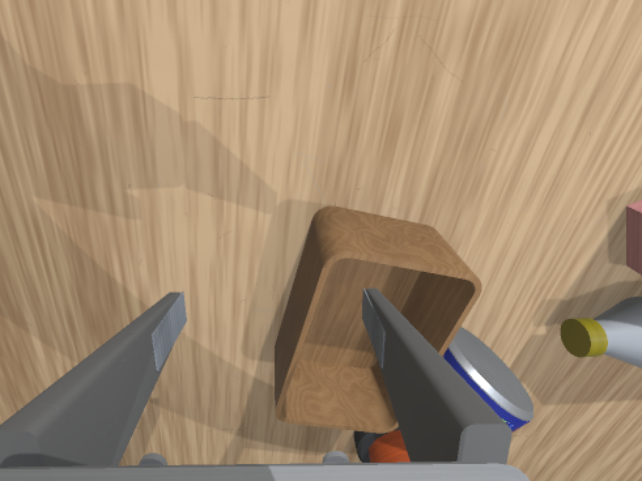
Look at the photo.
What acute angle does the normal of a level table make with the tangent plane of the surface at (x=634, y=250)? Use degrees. ~0 degrees
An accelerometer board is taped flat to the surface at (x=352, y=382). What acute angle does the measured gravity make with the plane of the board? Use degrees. ~0 degrees
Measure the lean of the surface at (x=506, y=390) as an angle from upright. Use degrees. ~0 degrees
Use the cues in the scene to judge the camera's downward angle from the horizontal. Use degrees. ~60 degrees
